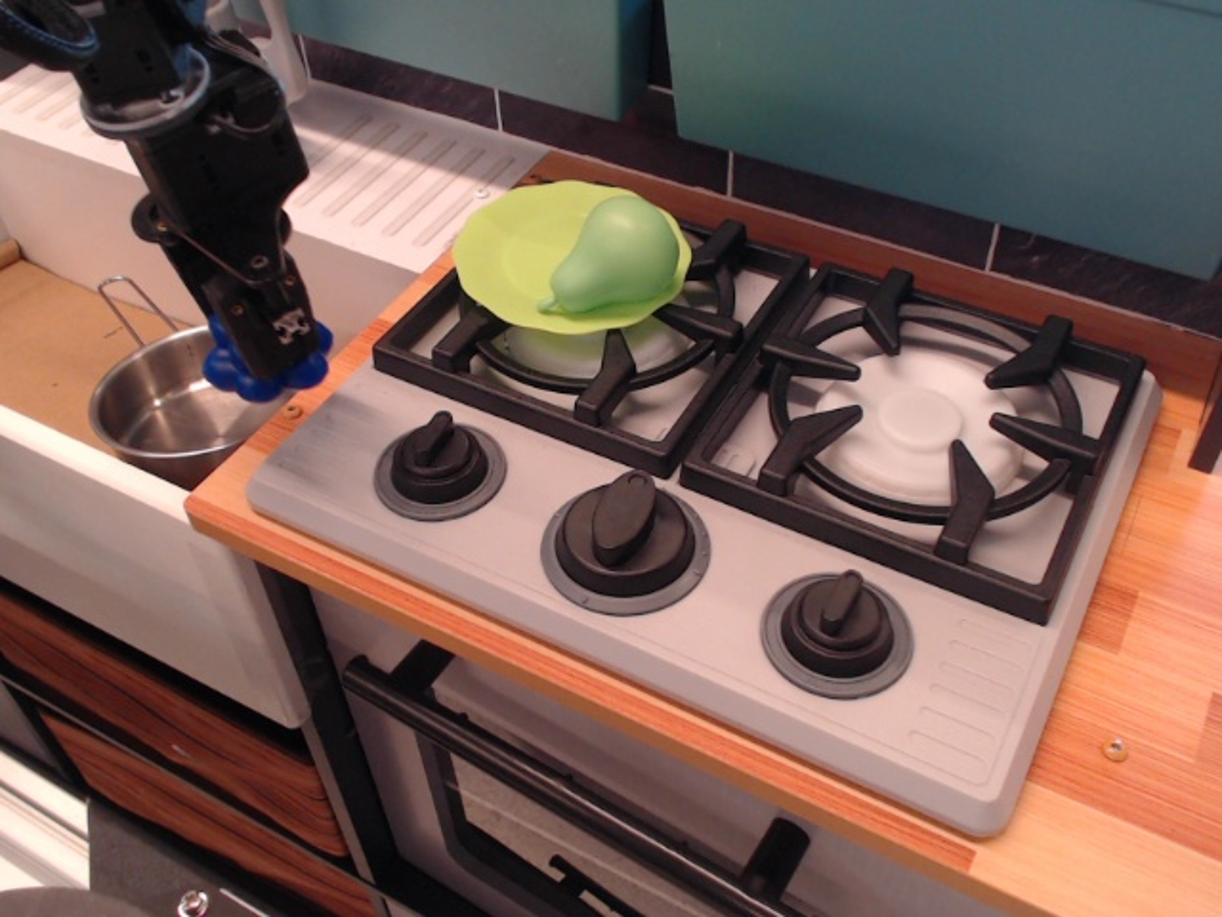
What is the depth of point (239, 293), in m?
0.384
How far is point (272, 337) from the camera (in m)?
0.414
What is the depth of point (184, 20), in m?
0.331
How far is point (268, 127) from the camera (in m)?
0.372
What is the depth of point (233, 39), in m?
0.367
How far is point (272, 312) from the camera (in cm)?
38.3
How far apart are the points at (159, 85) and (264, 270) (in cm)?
6.1
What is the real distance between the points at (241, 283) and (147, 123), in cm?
6.0
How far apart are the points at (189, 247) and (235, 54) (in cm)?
8.6
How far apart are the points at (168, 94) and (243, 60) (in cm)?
2.9
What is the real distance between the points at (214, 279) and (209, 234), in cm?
6.2
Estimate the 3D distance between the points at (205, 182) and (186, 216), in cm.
1.3
